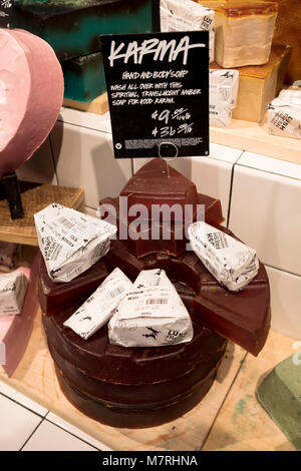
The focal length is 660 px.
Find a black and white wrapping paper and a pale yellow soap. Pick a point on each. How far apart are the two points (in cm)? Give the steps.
Black and white wrapping paper: pixel (151, 315), depth ~ 94.6 cm
Pale yellow soap: pixel (260, 84), depth ~ 114.5 cm
Gap across the image ~ 42.3 cm
Depth gap = 114.5 - 94.6 = 19.9 cm
Total distance = sqrt(gap across the image**2 + depth gap**2) = sqrt(42.3**2 + 19.9**2) = 46.7 cm
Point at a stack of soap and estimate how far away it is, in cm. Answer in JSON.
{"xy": [155, 219], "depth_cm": 104.0}
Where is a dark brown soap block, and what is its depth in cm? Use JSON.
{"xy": [133, 372], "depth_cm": 98.0}
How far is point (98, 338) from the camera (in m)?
1.002
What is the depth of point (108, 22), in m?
1.241
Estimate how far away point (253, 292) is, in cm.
100.5
